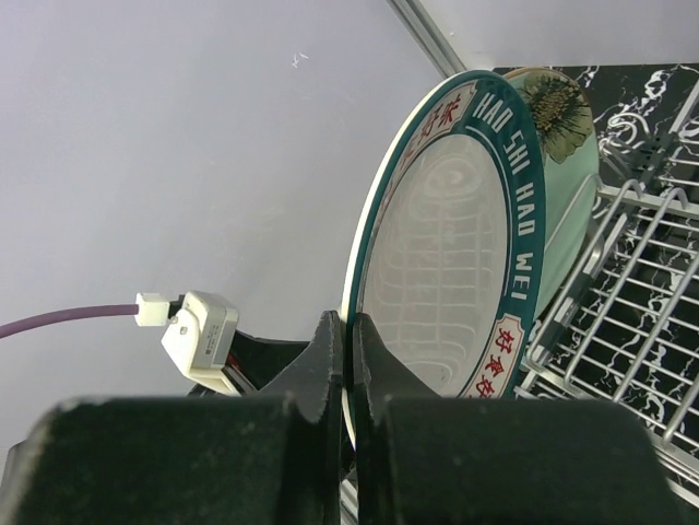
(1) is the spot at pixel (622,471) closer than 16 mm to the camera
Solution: No.
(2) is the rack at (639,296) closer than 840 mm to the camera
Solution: Yes.
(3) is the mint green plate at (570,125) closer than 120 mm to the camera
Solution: No.
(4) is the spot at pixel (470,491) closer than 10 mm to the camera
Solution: No.
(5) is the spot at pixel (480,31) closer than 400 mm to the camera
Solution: No.
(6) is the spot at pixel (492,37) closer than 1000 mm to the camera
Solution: Yes.
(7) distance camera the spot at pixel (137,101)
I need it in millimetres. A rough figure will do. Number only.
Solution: 523
